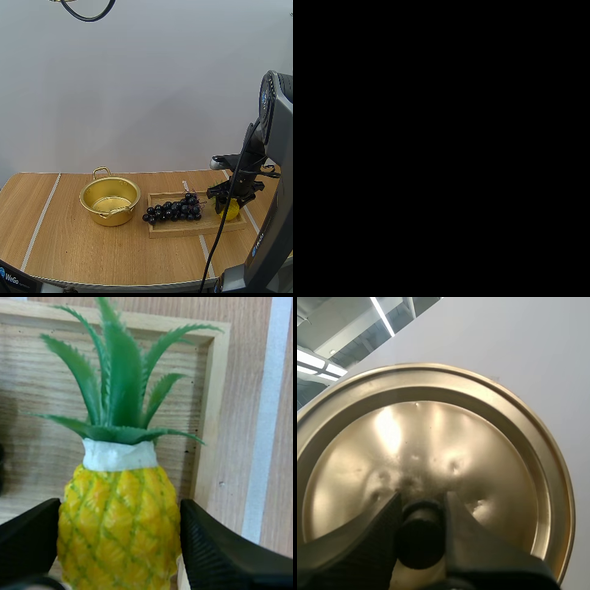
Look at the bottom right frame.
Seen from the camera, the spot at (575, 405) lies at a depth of 339 mm.
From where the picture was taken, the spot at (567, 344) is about 340 mm away.
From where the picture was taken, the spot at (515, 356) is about 339 mm away.
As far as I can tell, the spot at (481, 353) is 337 mm from the camera.
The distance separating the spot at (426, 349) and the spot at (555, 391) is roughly 193 mm.
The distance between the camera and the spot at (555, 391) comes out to 337 mm.
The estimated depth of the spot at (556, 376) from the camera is 337 mm.
